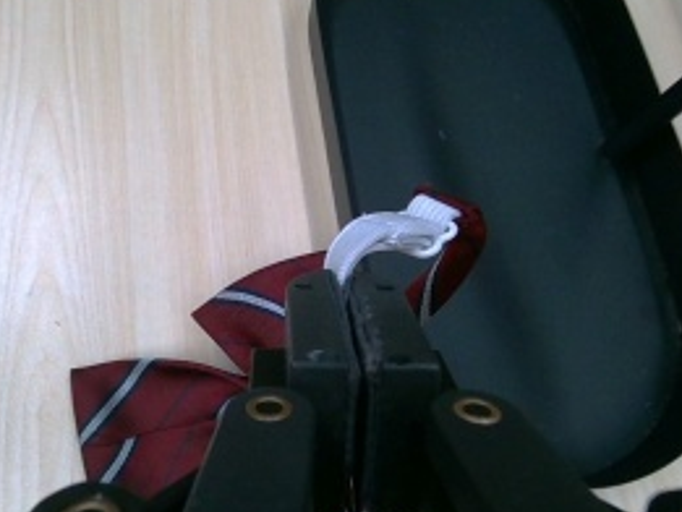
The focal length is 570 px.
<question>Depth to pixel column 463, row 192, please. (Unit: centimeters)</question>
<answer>27.6</answer>
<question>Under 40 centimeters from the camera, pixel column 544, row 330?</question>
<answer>Yes.</answer>
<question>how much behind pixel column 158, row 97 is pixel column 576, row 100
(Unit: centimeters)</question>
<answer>4.2</answer>
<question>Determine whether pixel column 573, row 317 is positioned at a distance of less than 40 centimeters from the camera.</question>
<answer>Yes.</answer>
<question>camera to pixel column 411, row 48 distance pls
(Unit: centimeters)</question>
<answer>29.9</answer>
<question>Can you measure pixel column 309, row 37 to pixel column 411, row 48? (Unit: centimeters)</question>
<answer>5.3</answer>
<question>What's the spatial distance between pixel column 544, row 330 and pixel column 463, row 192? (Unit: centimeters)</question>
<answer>7.3</answer>
